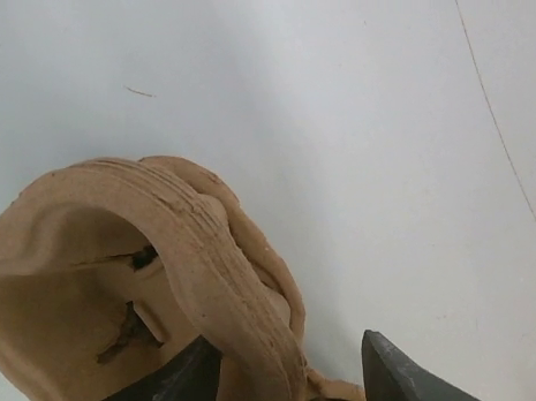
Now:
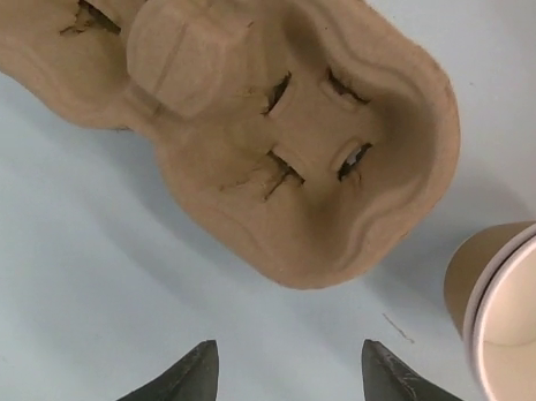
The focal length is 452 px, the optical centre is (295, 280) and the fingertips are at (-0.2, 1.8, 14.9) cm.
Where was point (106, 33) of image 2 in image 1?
[148, 348]
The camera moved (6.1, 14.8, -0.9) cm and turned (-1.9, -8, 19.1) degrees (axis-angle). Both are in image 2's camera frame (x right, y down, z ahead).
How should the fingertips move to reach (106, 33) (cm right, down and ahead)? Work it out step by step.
Match in image 1: (148, 348)
Lens distortion: small
With the camera's turn undone = (148, 348) rotated by (1.9, 8, -19.1) degrees = (241, 364)
Disparity in y = 364 − 33 = 331 px
Pixels from centre = 364 − 280 = 84 px
Depth = (focal length × move down − pixels from centre × move ahead) ÷ disparity = (452 × 14.8 − 84 × (-0.9)) ÷ 331 = (6689.6 − (-75.6)) ÷ 331 = 6765.2 ÷ 331 = 20.4 cm
Right of the camera ≈ -8.7 cm
Down from the camera ≈ -11.2 cm
Offset = (right, down, depth) − fingertips = (-8.7, -11.2, 20.4) − (-0.2, 1.8, 14.9) = (-8.5, -13.0, 5.5) cm
Between the fingers? no
